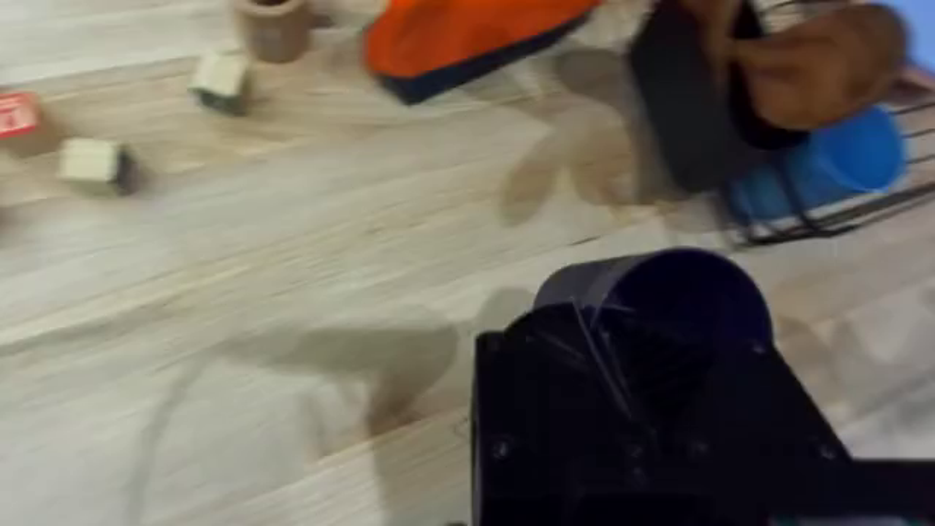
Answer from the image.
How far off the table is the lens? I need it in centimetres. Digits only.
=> 40.3
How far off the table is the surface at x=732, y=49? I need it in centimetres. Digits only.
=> 13.9
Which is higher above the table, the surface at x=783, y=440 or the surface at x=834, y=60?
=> surface at x=783, y=440
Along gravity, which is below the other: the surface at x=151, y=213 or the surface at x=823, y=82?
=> surface at x=151, y=213
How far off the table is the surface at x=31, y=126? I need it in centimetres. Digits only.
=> 3.0
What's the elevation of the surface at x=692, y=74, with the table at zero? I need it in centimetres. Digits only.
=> 10.5
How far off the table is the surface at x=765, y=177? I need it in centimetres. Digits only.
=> 7.3
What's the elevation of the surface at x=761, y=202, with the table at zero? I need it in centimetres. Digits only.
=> 5.5
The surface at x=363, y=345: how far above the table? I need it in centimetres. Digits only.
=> 0.0
